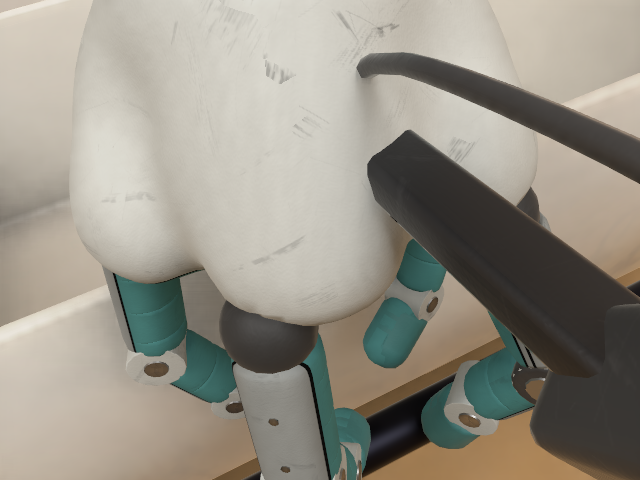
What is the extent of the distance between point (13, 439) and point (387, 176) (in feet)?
0.643

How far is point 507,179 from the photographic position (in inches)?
4.08

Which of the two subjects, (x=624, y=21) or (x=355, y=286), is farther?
(x=624, y=21)

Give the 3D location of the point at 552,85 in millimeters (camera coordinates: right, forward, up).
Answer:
(174, 422, 116)

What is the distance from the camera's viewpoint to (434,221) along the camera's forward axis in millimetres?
77

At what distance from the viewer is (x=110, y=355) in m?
0.205

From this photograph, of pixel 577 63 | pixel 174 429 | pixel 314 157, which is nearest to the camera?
pixel 314 157

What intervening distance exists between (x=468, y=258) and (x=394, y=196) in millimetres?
17

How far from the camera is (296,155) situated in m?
0.086

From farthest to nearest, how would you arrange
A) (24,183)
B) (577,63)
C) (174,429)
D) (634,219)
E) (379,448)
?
(24,183)
(577,63)
(634,219)
(174,429)
(379,448)

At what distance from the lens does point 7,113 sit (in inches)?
15.75

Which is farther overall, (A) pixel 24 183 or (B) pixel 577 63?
(A) pixel 24 183

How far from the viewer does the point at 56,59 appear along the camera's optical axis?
1.283 ft

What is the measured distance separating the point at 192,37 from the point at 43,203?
42.2 centimetres

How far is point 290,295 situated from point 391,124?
0.106 ft

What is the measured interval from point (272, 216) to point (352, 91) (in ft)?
0.075

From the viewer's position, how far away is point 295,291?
0.302 ft

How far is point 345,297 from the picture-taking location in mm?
95

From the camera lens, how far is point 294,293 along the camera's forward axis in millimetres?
92

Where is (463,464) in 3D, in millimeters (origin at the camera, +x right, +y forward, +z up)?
(87, 343, -136)

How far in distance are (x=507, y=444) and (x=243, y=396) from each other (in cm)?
28.7

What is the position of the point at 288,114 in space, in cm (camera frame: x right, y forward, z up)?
(-0.5, 8.4, 1.9)

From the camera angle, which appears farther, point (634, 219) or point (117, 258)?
point (634, 219)
